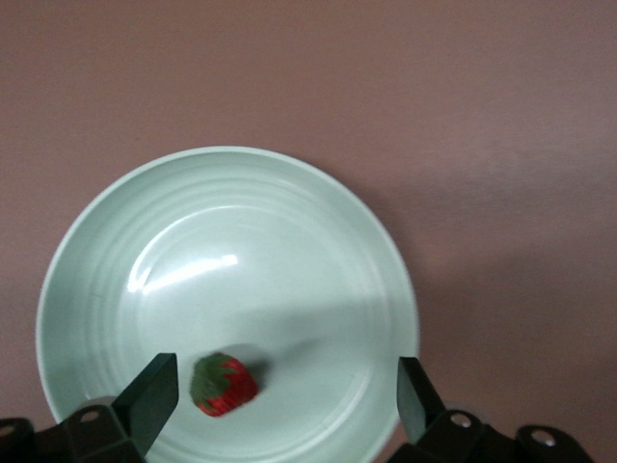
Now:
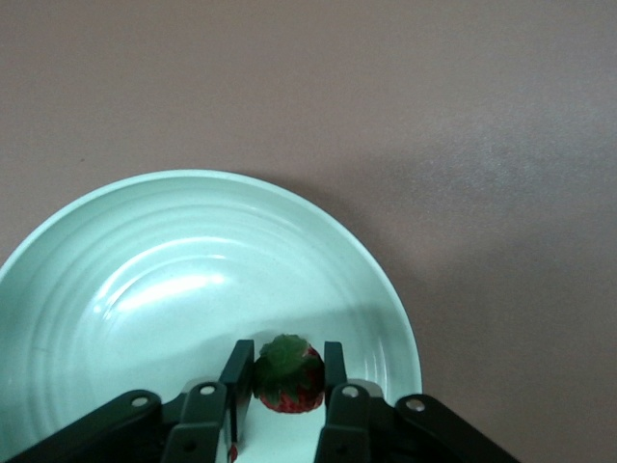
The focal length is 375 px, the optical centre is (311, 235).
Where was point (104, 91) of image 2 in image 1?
[159, 81]
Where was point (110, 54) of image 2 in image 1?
[166, 51]
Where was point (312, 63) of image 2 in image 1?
[335, 64]
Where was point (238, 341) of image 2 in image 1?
on the gripper
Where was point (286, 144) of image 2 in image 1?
[310, 131]
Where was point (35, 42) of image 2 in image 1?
[105, 40]
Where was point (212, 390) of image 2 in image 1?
on the gripper
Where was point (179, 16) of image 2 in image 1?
[225, 21]
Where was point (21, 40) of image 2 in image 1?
[94, 37]
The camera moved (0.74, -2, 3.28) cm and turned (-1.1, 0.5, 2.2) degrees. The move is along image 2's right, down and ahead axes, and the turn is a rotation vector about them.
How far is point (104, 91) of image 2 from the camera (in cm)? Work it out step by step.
Same point in image 1: (159, 81)
Lens distortion: small
Without the rotation = (159, 81) rotated by (1.1, -0.5, -2.2) degrees = (148, 78)
Parallax in x = 148 - 104 = 44 px
Pixels from centre = 148 - 311 = -163 px
Depth = (focal length × move right - pixels from centre × move ahead) / parallax = (375 × 0.74 - (-163) × 3.28) / 44 = (277.5 - (-534.64)) / 44 = 812.14 / 44 = 18.5 cm
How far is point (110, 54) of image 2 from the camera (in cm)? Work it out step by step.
Same point in image 1: (166, 51)
Lens distortion: small
Without the rotation = (166, 51) rotated by (1.1, -0.5, -2.2) degrees = (154, 47)
Parallax in x = 154 - 110 = 44 px
Pixels from centre = 154 - 311 = -157 px
Depth = (focal length × move right - pixels from centre × move ahead) / parallax = (375 × 0.74 - (-157) × 3.28) / 44 = (277.5 - (-514.96)) / 44 = 792.46 / 44 = 18.0 cm
